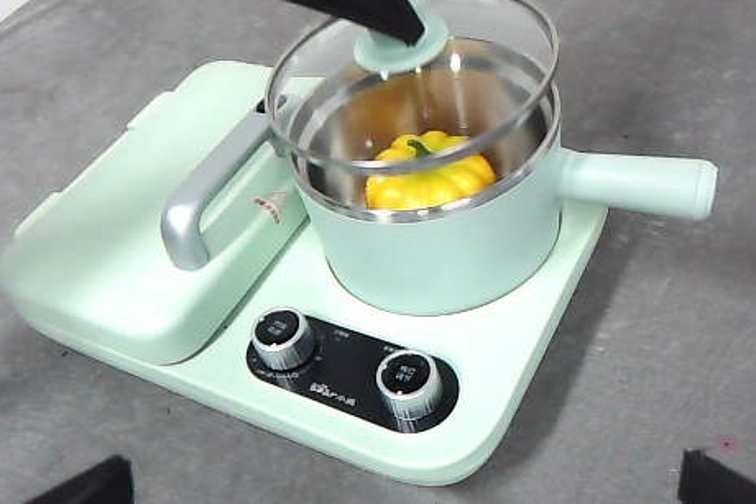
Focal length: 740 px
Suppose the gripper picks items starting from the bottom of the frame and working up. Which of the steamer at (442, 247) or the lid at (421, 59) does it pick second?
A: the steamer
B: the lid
B
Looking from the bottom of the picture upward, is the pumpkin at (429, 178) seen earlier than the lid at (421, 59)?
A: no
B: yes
B
